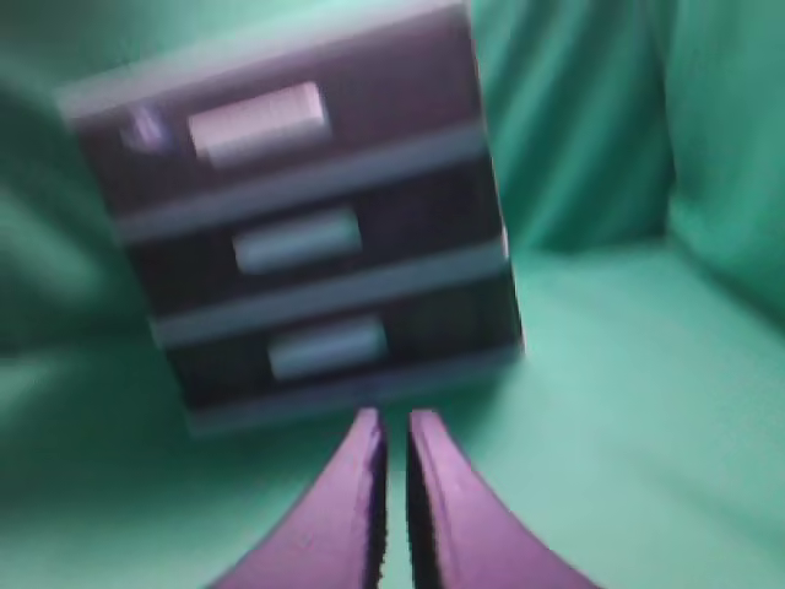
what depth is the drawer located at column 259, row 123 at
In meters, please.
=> It's 0.469 meters away.
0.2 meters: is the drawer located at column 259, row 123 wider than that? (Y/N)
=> N.
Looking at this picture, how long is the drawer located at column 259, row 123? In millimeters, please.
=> About 318 millimeters.
